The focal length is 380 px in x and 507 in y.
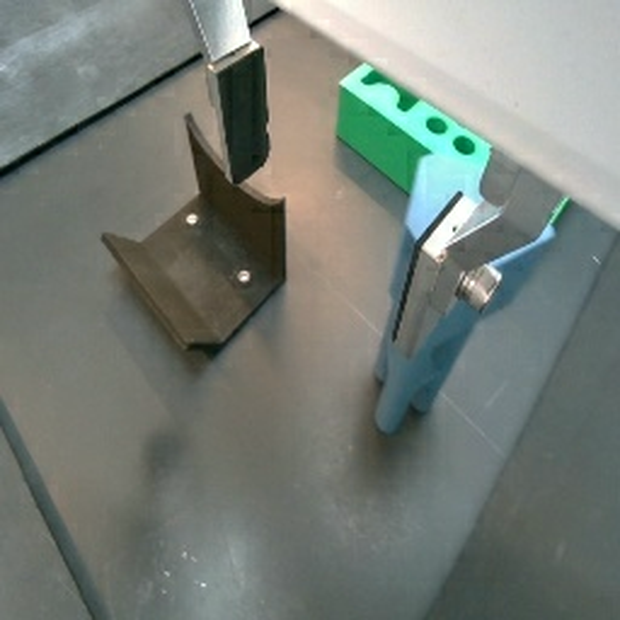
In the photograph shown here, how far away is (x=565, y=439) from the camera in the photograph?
0.255 m

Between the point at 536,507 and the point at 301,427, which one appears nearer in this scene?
the point at 536,507

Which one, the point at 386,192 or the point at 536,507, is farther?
the point at 386,192

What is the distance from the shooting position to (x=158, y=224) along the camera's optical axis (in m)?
0.375

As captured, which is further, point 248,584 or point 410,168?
point 410,168

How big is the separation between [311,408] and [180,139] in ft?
0.946

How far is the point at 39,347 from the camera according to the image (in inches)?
12.31

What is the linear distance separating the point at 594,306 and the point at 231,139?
1.095 ft

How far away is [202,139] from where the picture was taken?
1.098ft

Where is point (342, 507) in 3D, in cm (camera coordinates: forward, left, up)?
(26.3, -2.8, -10.4)

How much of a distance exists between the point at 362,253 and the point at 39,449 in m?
0.291

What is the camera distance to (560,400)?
10.99 inches

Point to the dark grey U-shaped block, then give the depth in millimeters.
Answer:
(207, 255), 349 millimeters

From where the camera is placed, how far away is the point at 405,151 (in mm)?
378

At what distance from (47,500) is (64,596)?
60 millimetres

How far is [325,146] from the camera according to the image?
0.432 meters

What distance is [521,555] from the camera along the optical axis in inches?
8.71

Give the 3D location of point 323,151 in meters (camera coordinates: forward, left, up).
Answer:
(0.428, -0.023, 0.135)
